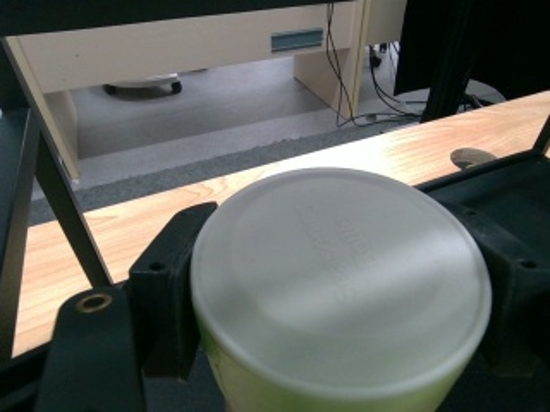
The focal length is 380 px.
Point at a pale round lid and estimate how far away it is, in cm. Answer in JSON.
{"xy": [342, 287], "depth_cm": 7.1}
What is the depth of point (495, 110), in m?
0.448
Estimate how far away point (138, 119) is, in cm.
187.6
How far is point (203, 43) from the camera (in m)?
1.399
